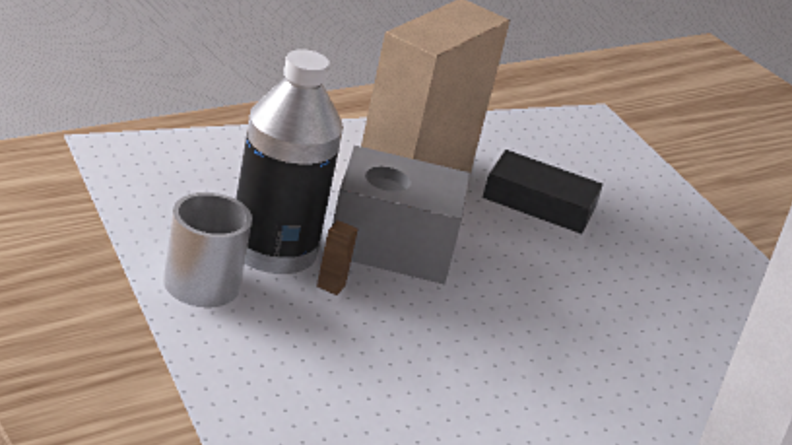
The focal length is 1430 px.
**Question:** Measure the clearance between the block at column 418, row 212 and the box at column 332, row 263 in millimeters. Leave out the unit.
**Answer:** 29

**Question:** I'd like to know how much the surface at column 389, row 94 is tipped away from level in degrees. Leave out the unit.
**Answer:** 90

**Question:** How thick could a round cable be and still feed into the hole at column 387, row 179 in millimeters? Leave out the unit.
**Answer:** 34

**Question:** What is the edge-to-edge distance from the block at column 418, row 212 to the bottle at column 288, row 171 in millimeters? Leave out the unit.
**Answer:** 6

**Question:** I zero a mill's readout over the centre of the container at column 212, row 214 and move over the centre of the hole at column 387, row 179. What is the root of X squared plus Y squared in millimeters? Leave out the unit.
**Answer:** 151

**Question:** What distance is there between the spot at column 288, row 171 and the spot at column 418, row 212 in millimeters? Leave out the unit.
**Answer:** 108

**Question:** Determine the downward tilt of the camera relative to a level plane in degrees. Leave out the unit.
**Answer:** 32

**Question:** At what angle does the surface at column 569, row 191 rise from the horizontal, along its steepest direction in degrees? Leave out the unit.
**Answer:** 1

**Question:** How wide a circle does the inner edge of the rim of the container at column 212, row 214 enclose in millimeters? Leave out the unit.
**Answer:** 48

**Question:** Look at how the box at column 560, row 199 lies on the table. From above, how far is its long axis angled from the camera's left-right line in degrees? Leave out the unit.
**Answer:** 21

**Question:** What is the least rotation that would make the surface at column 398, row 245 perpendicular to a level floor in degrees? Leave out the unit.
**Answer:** 0

